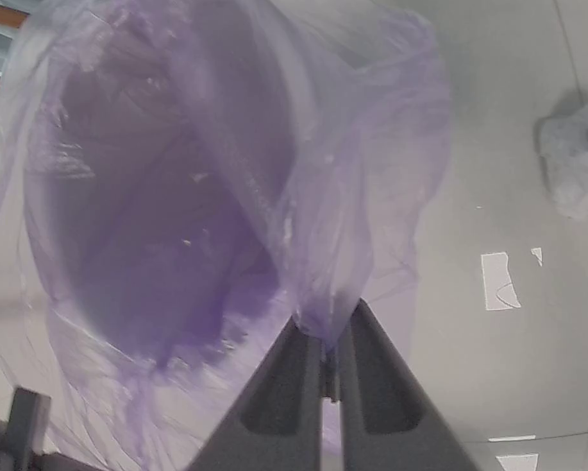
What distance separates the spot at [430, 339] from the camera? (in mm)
about 329 mm

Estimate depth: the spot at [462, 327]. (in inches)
about 12.3 in

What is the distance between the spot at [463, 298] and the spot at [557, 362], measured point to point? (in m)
about 0.119 m

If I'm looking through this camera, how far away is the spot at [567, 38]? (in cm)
about 21.0 cm

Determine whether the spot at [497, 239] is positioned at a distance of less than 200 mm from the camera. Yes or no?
no

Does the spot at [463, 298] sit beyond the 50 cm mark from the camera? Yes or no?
no

